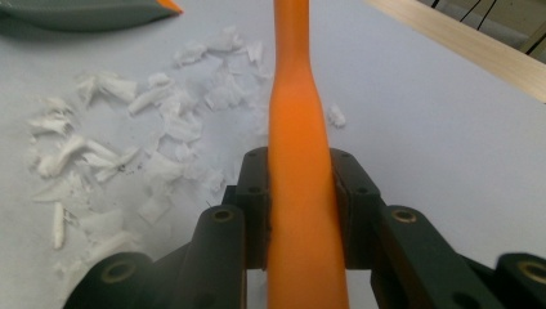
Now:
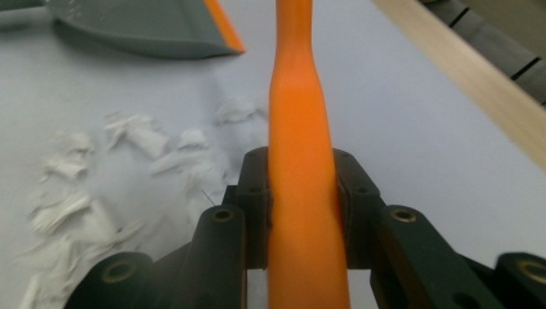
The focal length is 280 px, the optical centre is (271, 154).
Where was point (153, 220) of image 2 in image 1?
[146, 143]
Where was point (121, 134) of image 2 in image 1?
[94, 89]
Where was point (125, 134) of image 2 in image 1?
[97, 87]
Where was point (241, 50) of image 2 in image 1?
[178, 10]
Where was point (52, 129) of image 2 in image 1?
[24, 103]
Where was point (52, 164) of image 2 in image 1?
[36, 124]
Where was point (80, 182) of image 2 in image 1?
[69, 135]
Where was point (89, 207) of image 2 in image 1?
[86, 146]
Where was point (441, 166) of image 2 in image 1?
[365, 56]
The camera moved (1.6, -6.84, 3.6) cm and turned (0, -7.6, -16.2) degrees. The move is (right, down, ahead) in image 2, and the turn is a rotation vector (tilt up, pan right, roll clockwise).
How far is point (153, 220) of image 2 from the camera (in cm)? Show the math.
Match in image 1: (146, 143)
Lens distortion: small
With the camera's turn undone = (146, 143) rotated by (0, 7.6, 16.2) degrees = (195, 116)
Parallax in y = 116 − 220 = -104 px
Pixels from centre = 116 − 154 = -38 px
Depth = (focal length × move down − pixels from centre × move ahead) ÷ parallax = (280 × (-6.84) − (-38) × 3.6) ÷ (-104) = (-1915.2 − (-136.8)) ÷ (-104) = -1778.4 ÷ (-104) = 17.1 cm
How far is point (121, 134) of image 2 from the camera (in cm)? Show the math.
Match in image 1: (94, 89)
Lens distortion: small
With the camera's turn undone = (94, 89) rotated by (0, 7.6, 16.2) degrees = (165, 54)
Parallax in y = 54 − 134 = -80 px
Pixels from centre = 54 − 154 = -100 px
Depth = (focal length × move down − pixels from centre × move ahead) ÷ parallax = (280 × (-6.84) − (-100) × 3.6) ÷ (-80) = (-1915.2 − (-360)) ÷ (-80) = -1555.2 ÷ (-80) = 19.4 cm
